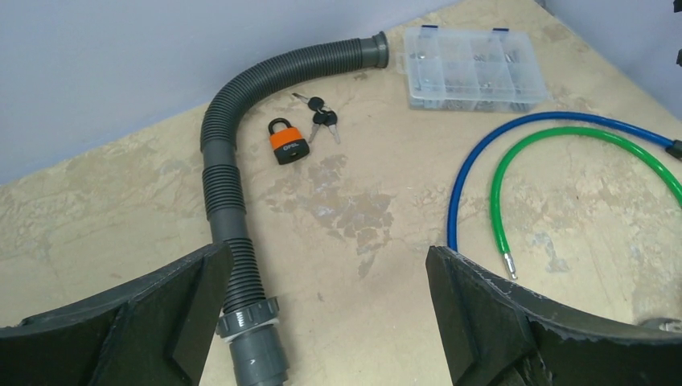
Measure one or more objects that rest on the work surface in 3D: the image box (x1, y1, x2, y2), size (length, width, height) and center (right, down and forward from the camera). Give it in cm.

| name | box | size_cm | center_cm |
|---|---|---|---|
| orange and black padlock | [268, 117, 310, 165] | [6.1, 4.4, 2.5] | [-7.5, -7.1, 48.2] |
| clear plastic organizer box | [404, 26, 548, 113] | [20.2, 13.9, 4.2] | [19.9, -18.9, 54.1] |

